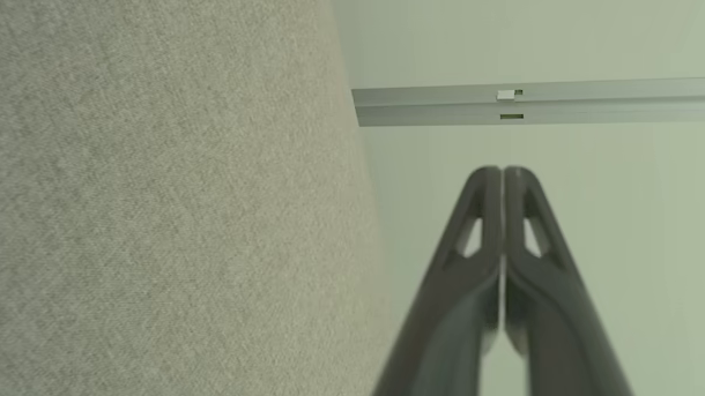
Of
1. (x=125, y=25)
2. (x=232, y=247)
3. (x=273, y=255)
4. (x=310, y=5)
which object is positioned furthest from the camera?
(x=310, y=5)

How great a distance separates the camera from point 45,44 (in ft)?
0.630

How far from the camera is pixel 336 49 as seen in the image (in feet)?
1.485

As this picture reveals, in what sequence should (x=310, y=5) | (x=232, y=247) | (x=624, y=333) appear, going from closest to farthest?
(x=232, y=247), (x=310, y=5), (x=624, y=333)

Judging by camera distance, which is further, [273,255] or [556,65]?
[556,65]

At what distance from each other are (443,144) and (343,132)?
436 millimetres

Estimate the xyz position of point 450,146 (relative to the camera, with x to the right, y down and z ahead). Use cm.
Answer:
(15.1, -8.1, 85.8)

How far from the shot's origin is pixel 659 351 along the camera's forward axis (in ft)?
3.406

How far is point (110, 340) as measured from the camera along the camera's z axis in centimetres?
22.2

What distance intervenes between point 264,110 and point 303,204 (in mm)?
74

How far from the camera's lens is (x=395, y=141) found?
2.878 feet

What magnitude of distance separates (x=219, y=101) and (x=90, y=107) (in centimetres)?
7.4

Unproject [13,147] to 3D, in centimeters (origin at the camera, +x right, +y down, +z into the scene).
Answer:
(-9.5, -1.5, 18.5)

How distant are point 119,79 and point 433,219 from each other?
2.504ft

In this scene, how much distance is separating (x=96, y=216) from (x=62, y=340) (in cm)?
4.0

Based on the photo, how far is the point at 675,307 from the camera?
0.960 m

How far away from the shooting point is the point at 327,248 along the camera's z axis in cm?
40.4

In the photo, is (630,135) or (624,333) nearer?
(630,135)

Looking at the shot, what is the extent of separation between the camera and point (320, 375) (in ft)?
1.269

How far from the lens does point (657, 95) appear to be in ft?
2.349

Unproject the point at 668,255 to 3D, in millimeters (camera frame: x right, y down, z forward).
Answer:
(540, 104, 891)

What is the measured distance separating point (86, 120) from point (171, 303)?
82 millimetres

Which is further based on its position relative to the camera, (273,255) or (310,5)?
(310,5)
